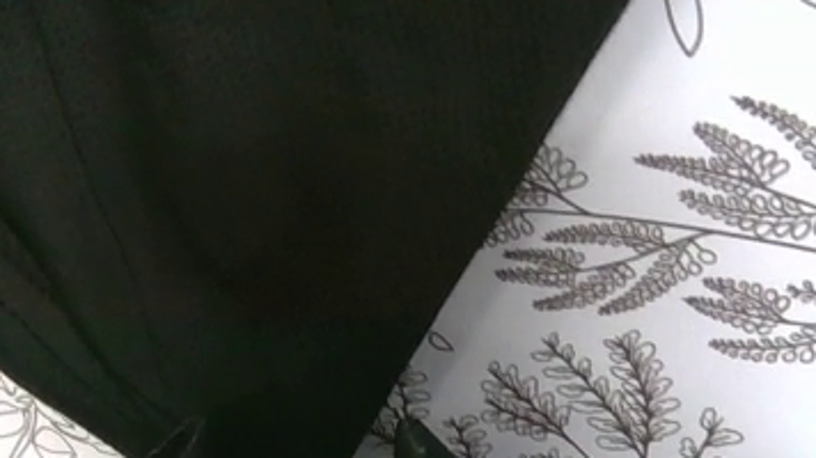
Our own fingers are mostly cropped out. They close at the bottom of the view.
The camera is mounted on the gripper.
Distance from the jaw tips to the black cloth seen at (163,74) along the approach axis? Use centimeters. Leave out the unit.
2.8
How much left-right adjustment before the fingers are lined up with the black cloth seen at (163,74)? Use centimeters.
left: 1.9
